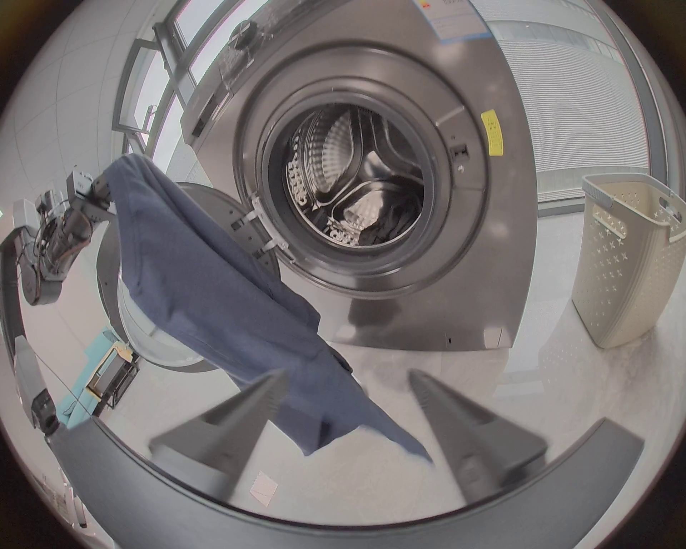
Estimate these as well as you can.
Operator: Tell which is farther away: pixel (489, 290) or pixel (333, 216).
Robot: pixel (333, 216)
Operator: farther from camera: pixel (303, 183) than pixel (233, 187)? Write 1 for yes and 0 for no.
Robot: 1
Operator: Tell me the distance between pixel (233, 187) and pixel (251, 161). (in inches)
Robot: 3.5
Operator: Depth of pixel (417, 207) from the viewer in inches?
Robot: 15.3
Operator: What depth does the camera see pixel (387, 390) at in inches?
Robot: 17.2
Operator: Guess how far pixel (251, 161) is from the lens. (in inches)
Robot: 12.1
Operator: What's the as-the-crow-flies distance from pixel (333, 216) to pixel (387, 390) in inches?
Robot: 23.2
